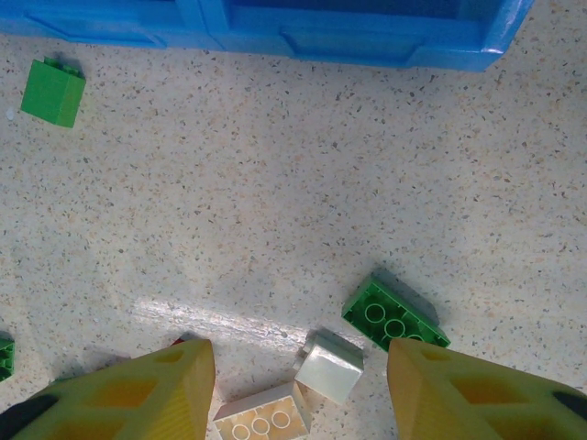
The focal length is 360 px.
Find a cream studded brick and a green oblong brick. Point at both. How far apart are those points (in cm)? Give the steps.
Cream studded brick: pixel (260, 416), depth: about 25.4 cm
Green oblong brick: pixel (397, 316), depth: about 23.2 cm
Offset across the image: about 11.9 cm
Depth offset = 25.4 - 23.2 = 2.2 cm
Distance = sqrt(offset across the image^2 + depth offset^2) = sqrt(11.9^2 + 2.2^2) = 12.1 cm
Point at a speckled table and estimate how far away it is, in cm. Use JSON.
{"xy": [274, 184], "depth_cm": 25.3}
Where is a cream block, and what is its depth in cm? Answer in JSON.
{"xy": [330, 368], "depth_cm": 24.7}
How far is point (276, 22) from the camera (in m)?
0.19
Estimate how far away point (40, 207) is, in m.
0.28
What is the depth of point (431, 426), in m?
0.07
